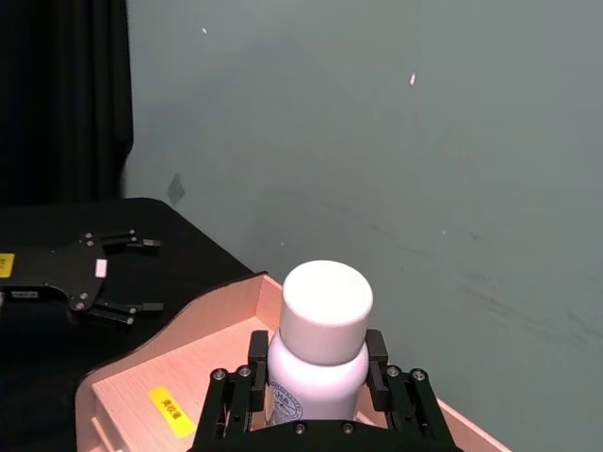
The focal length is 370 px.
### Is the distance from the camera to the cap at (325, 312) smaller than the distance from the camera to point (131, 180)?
Yes.

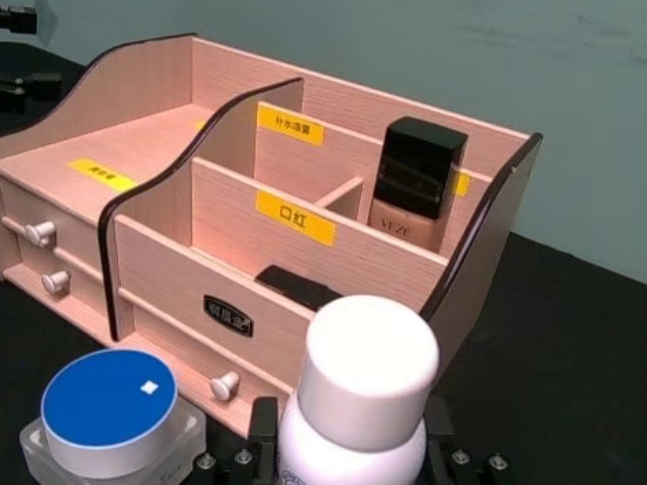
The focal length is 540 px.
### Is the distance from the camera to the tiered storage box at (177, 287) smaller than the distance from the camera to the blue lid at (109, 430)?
No.

